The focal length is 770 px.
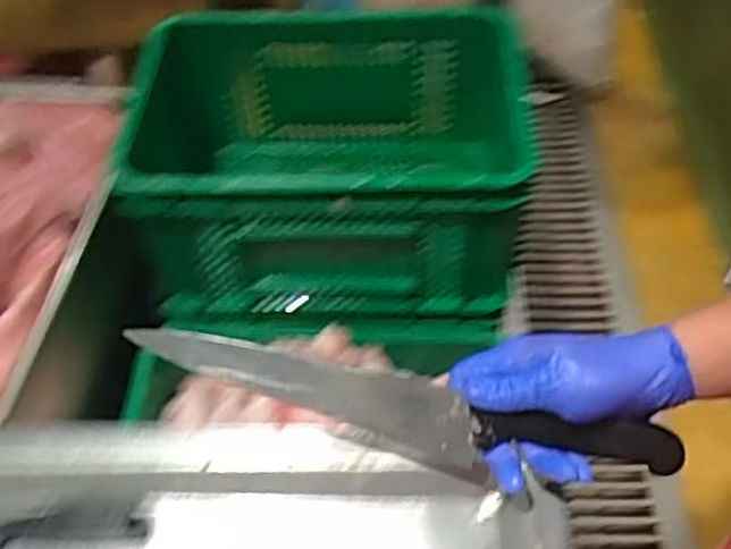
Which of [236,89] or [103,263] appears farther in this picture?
[236,89]

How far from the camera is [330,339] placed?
1.05 metres

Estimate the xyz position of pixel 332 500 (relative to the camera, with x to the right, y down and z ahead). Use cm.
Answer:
(-2.4, 16.5, 56.0)

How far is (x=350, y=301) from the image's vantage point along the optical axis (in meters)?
1.10

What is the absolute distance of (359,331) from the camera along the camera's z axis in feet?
3.45

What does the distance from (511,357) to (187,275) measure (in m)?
0.65

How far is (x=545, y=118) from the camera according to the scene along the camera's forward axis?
206.4 centimetres

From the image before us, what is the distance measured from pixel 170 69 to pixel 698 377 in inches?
36.47

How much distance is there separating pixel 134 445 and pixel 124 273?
1.604ft

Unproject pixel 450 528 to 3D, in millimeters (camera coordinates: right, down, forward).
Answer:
(60, 181, 550)

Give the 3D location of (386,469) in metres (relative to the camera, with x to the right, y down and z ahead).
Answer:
(0.015, 0.141, 0.559)

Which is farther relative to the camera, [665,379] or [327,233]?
[327,233]

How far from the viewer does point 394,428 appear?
51.0 cm

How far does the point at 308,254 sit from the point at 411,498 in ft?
1.64

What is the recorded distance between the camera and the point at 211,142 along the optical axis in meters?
1.29

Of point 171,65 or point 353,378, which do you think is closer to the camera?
point 353,378

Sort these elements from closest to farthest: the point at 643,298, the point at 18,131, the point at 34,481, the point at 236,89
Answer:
the point at 34,481 < the point at 18,131 < the point at 236,89 < the point at 643,298

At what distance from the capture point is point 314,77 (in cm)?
119.7

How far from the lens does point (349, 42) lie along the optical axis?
3.737 ft

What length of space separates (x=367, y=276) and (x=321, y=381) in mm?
552

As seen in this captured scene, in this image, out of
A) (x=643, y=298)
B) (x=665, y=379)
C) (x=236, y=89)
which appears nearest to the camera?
(x=665, y=379)

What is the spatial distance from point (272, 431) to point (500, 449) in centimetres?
17.8

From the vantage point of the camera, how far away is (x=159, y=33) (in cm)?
110.4
